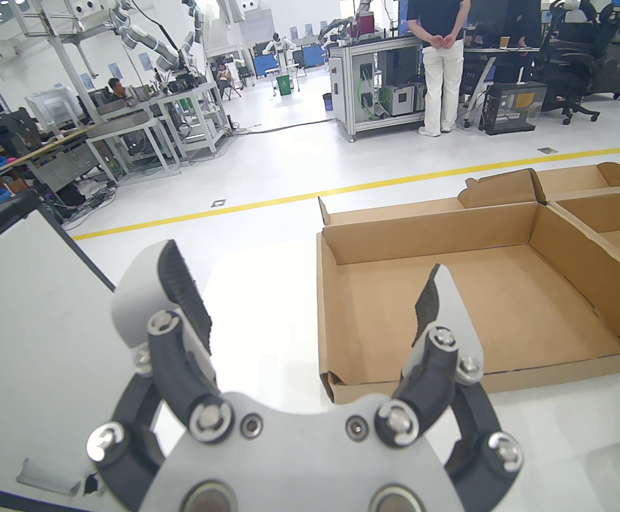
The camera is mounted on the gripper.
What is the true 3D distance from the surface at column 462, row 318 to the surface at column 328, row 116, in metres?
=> The real-world distance between the surface at column 462, row 318 and the surface at column 328, row 116 is approximately 4.42 m.
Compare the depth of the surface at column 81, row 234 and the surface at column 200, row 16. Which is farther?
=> Comparing the surface at column 200, row 16 and the surface at column 81, row 234, the more distant object is the surface at column 200, row 16.
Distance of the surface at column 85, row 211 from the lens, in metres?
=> In this image, the depth of the surface at column 85, row 211 is roughly 2.76 m.
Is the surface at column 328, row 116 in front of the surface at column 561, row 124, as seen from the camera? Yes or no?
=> no
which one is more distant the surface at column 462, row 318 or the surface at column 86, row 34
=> As for the surface at column 462, row 318 and the surface at column 86, row 34, the farther away is the surface at column 86, row 34.
